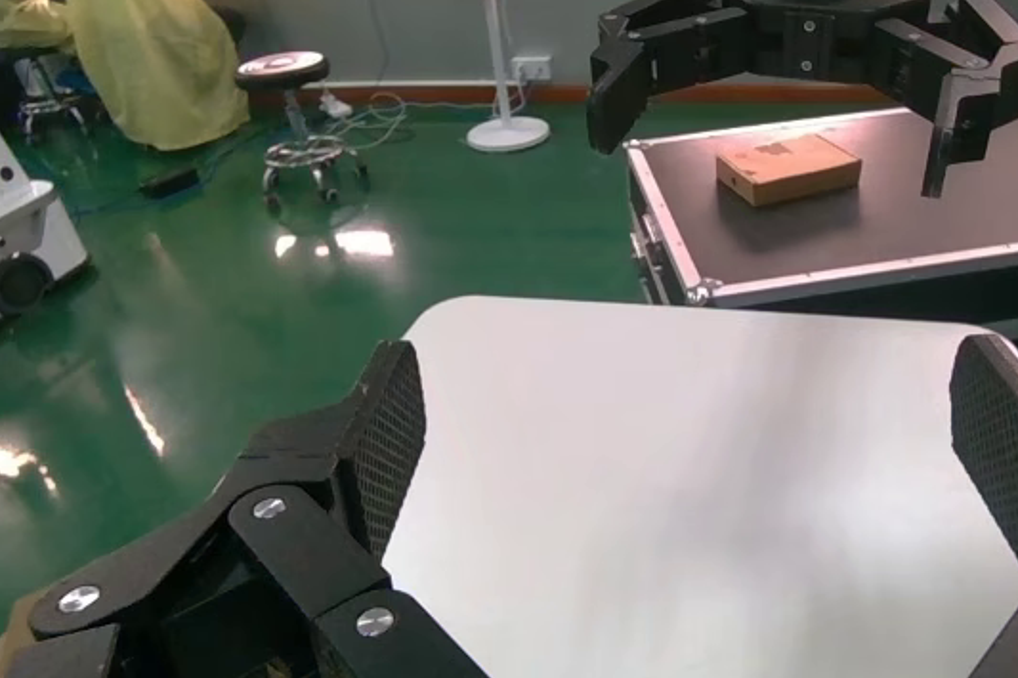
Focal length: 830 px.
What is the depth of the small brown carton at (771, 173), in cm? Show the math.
Physical size ≈ 26.2 cm
Opposite edges: (723, 183), (856, 156)
Apparent size = sqrt((856 - 723)^2 + (183 - 156)^2) = 136 px
Depth = focal length * physical size / apparent size = 830 * 26.2 / 136 = 159.9 cm
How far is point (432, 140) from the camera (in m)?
3.36
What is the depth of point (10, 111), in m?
3.83
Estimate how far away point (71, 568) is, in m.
1.56
